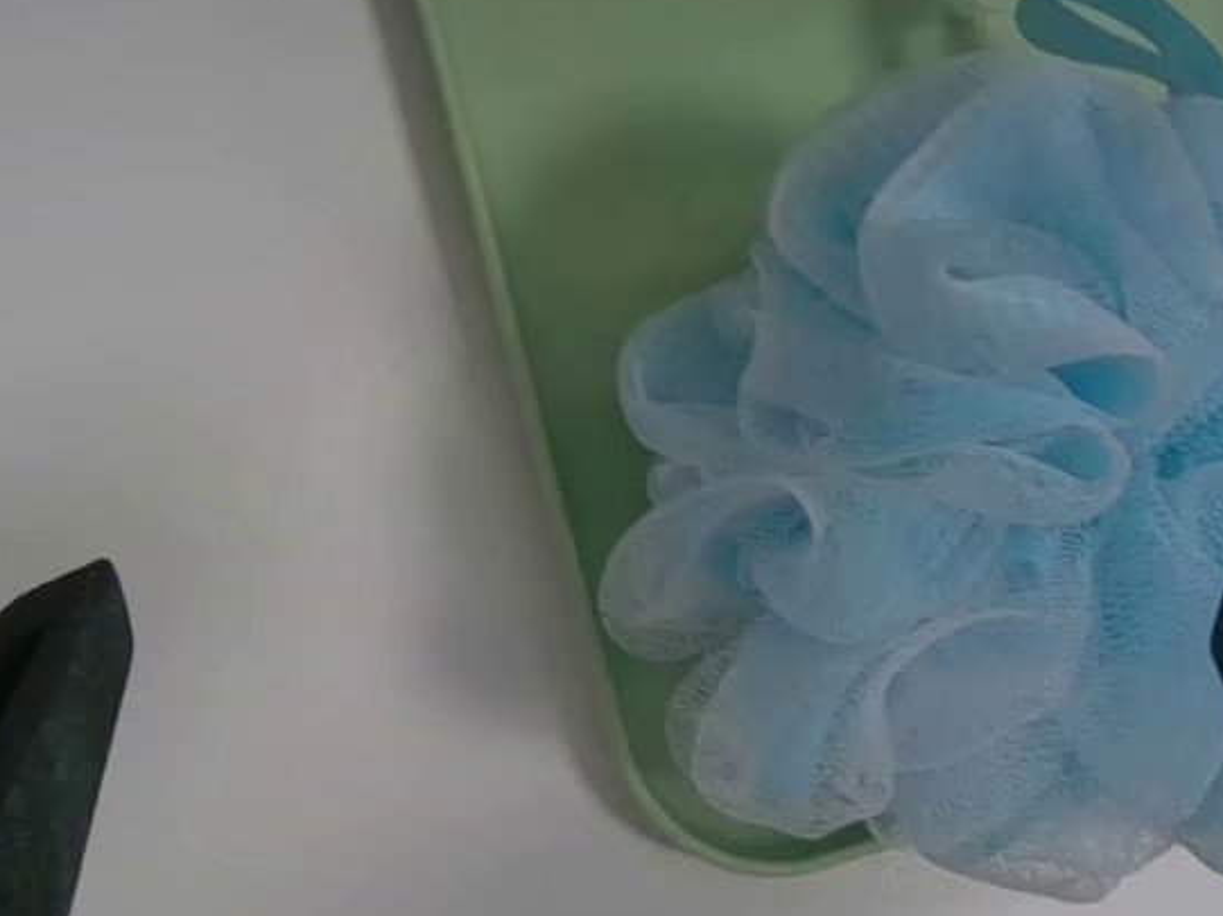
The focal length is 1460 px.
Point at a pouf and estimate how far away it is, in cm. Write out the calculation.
Location: (1011, 448)
Edge pixels: (927, 858), (1104, 70)
Size in pixels = sqrt((1104 - 927)**2 + (858 - 70)**2) = 808 px
True size ~ 12.3 cm
Depth = focal length * true size / size in pixels = 1460 * 12.3 / 808 = 22.2 cm
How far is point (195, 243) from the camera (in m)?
0.29
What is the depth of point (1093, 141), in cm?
21.2
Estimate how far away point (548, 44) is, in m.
0.30
